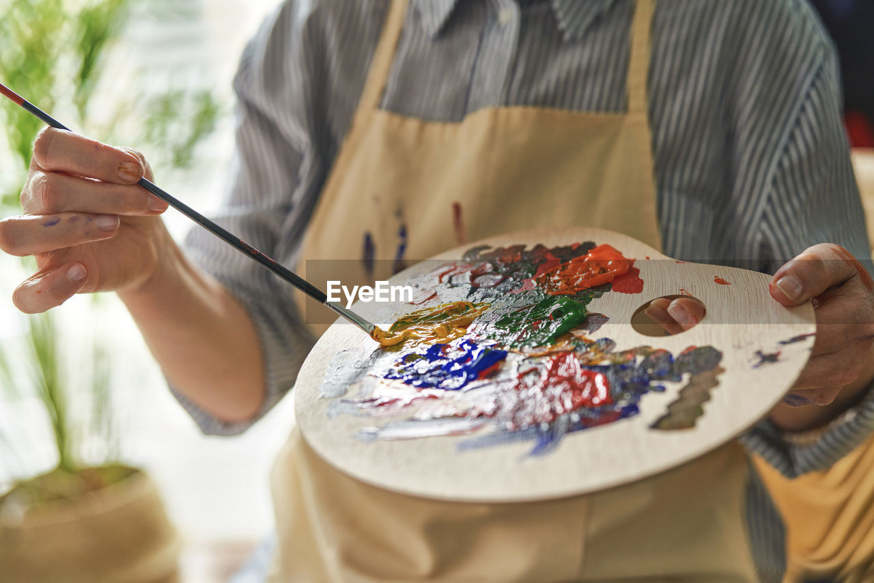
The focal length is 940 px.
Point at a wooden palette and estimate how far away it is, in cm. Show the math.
Position in the image: (579, 452)
Opposite edges: (306, 438), (809, 343)
Span in pixels = √((809 − 306)² + (438 − 343)²) = 512 px
Physical span ≈ 25.0 cm
Distance from the camera = focal length × physical span / span in pixels = 940 × 25.0 / 512 = 45.9 cm
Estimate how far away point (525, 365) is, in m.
0.510
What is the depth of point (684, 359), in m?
0.486
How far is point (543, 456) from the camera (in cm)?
43.6
